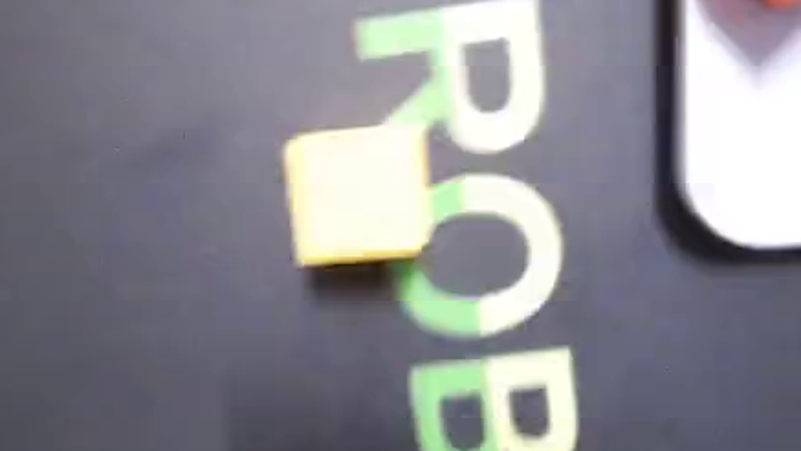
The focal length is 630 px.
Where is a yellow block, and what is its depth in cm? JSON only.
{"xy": [358, 182], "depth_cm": 12.2}
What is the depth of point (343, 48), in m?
0.138
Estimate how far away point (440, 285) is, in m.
0.145
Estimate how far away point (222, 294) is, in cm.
14.5
